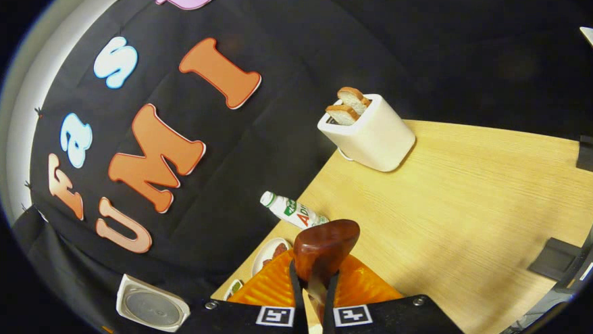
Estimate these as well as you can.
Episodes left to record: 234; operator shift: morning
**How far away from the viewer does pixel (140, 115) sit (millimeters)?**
599

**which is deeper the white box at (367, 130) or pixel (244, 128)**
pixel (244, 128)

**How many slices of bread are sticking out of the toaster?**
Two slices of bread are sticking out of the toaster.

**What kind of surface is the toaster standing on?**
It is standing on a light wooden table.

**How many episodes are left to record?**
234 episodes

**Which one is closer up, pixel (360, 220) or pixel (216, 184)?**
pixel (360, 220)

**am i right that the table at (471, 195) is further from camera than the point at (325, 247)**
Yes.

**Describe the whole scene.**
A white toaster with bread in it stands on a light wooden table, with a white bottle lying nearby. Behind the table is a black backdrop decorated with large orange and light blue letters. At the bottom, an orange gripper is holding something brown and shiny.

